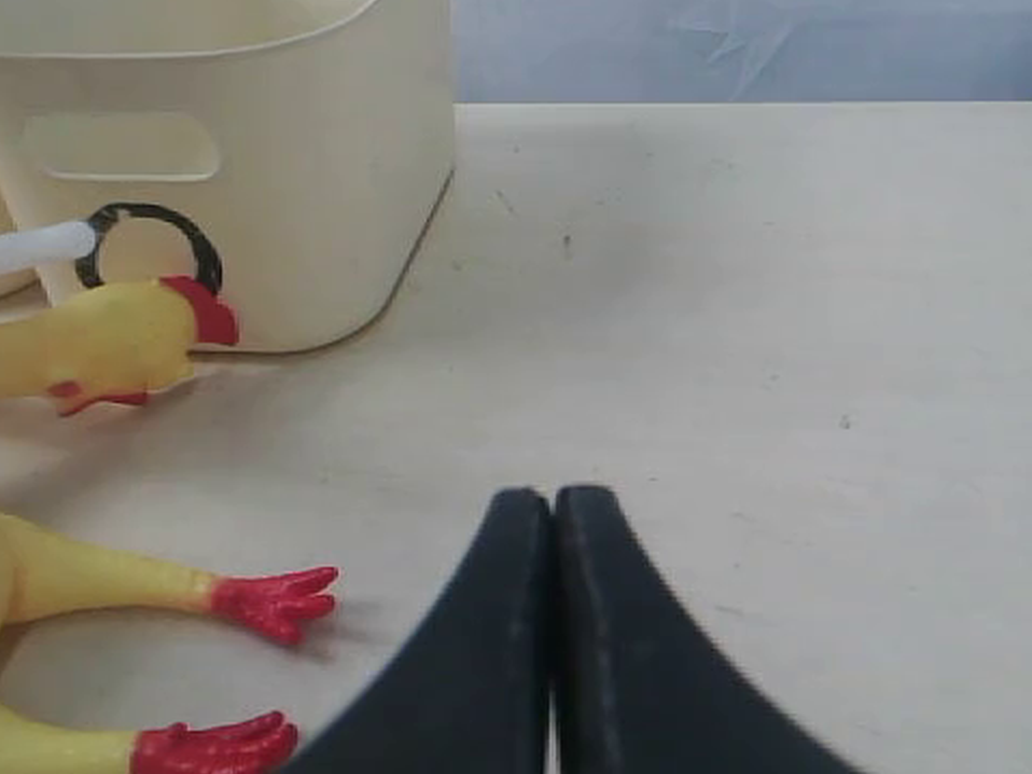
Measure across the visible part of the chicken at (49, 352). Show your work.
Real span ≈ 4.1 cm
Opposite edges: (43, 311), (58, 411)
Span in the image = √((58 - 43)² + (411 - 311)²) = 101 px
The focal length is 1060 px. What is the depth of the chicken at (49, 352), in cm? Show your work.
Distance from the camera = focal length · real span / span in the image = 1060 · 4.1 / 101 = 43.0 cm
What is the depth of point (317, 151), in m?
0.415
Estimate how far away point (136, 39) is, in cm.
55.9
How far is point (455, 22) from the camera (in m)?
0.819
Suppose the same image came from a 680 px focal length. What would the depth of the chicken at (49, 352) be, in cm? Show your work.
Distance from the camera = focal length · real span / span in the image = 680 · 4.1 / 101 = 27.6 cm
